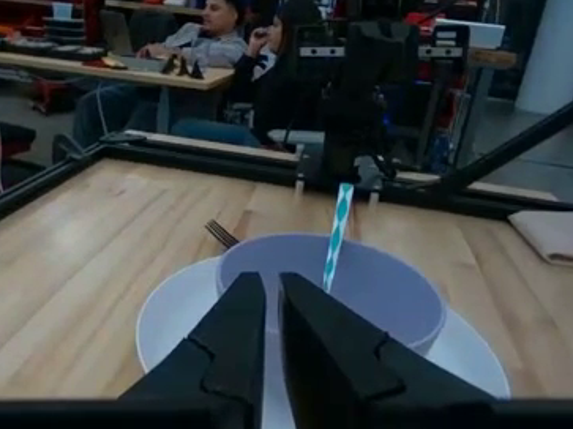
Query: Is pixel x=485, y=287 in excess of 1 m from the lens?
Result: No
Query: Depth estimate for pixel x=324, y=160, please. A rough figure will do.
Result: 0.77 m
Query: how far away is pixel x=74, y=246 from the camera in this shot
A rough figure will do.
Result: 0.50 m
Query: What's the distance to pixel x=496, y=327 from the camera position? A rough figure will do.
Result: 0.48 m
